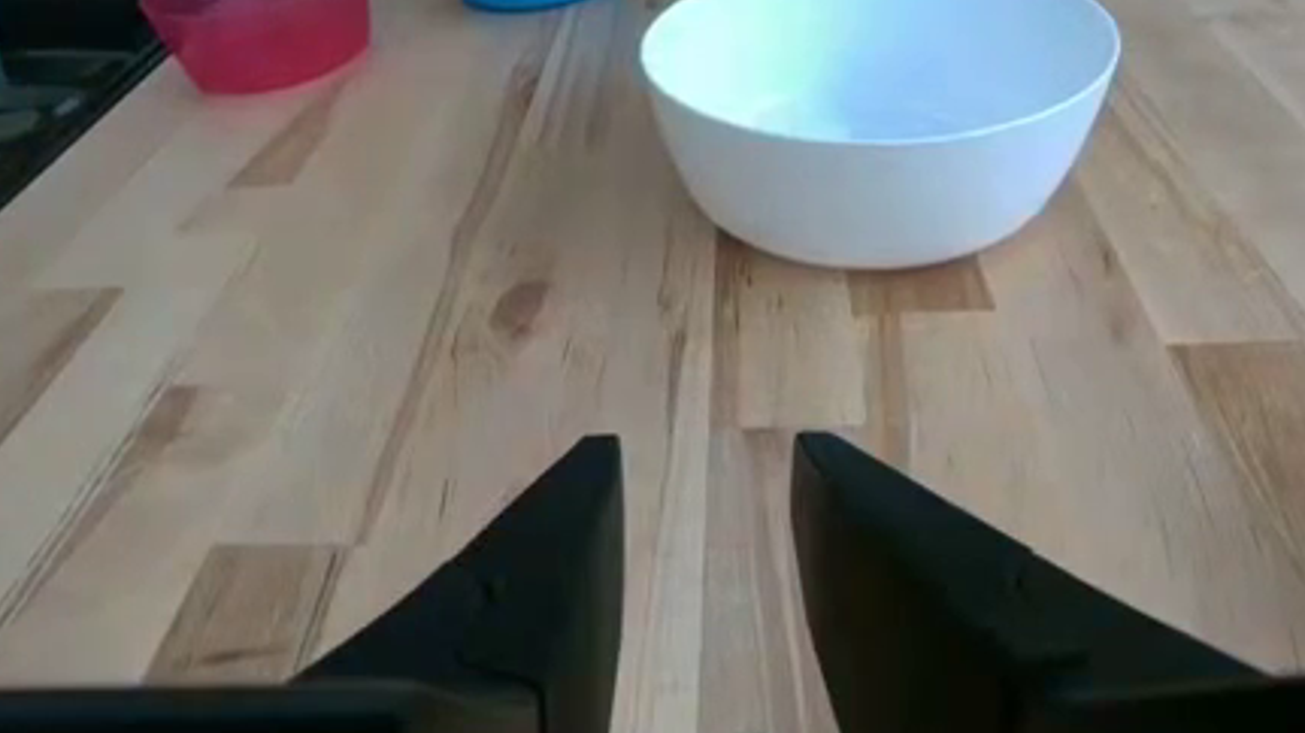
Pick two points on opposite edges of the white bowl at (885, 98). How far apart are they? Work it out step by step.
Real span ≈ 13.6 cm
Edges: (655, 110), (1100, 110)
Span in pixels = 1100 − 655 = 445 px
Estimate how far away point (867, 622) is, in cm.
8.2
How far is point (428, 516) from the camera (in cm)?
26.6
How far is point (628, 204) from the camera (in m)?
0.38
